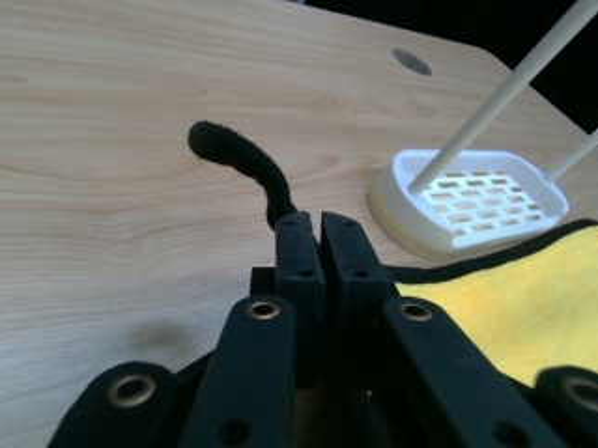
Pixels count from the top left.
The 3D distance between the dish at (x=477, y=196) and the spot at (x=255, y=333) comes to 9.9 in.
The 3D distance between the spot at (x=440, y=245) and the spot at (x=524, y=122) comes to 13.1 in.
The 3D distance between the spot at (x=434, y=60) and the spot at (x=548, y=299) comes to 13.6 in.
The 3D distance between the spot at (x=73, y=378) and the spot at (x=372, y=284) comes to 4.0 in.
The difference in camera distance, the dish at (x=477, y=196) minus the spot at (x=372, y=284), is 8.0 in.
